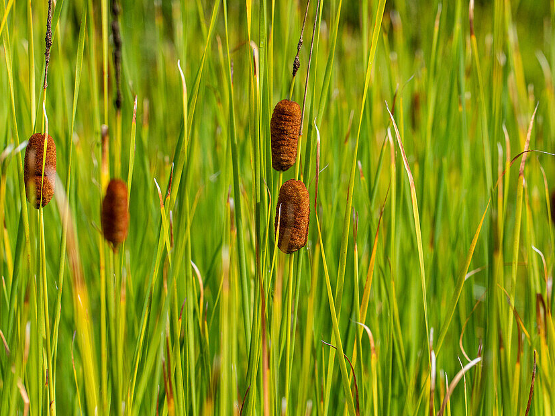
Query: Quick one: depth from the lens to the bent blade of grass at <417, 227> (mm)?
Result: 451 mm
